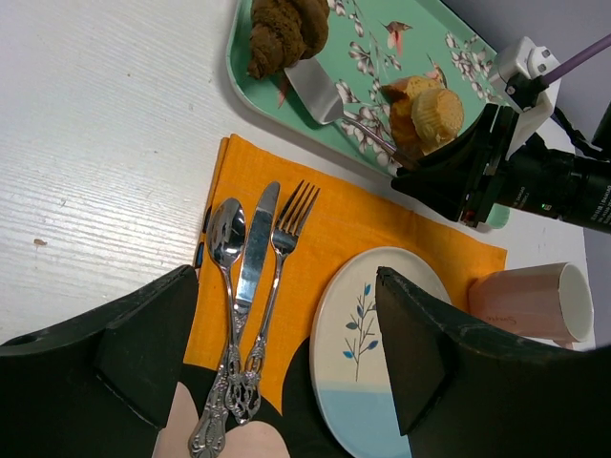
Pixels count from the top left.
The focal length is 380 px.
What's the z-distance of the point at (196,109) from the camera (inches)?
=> I'd say 12.3 in.
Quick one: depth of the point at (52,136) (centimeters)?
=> Estimated at 25.0 cm.
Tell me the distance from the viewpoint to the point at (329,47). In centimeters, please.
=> Close to 41.0 cm.
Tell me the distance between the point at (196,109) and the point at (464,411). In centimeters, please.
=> 30.2 cm
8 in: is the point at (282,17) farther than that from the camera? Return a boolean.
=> true
